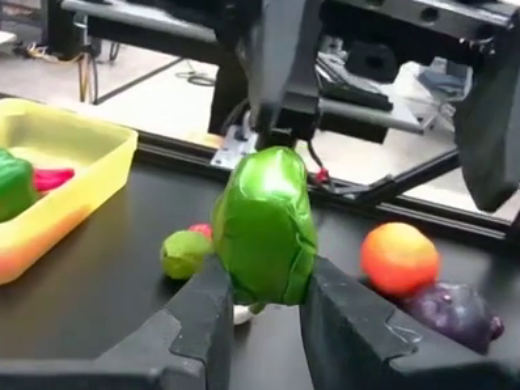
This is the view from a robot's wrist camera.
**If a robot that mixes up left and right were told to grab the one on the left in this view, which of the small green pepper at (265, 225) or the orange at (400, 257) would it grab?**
the orange

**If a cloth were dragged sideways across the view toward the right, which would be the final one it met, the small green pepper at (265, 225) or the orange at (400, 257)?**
the orange

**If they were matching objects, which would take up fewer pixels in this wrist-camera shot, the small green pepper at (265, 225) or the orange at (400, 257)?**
the orange

